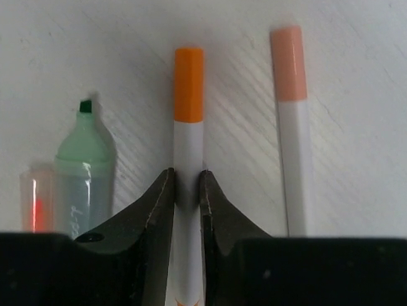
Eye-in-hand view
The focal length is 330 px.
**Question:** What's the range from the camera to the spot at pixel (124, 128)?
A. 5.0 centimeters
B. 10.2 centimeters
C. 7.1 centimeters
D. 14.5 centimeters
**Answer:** D

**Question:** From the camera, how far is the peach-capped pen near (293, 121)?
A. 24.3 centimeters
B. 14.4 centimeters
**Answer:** B

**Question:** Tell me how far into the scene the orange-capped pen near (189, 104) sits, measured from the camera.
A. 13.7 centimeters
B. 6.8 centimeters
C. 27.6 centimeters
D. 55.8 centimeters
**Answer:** A

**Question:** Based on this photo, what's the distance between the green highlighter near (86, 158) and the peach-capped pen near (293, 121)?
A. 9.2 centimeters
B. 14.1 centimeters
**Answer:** A

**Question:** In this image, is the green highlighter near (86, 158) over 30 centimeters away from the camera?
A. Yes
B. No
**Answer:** B

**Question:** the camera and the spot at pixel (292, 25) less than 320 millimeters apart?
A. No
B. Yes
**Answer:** B

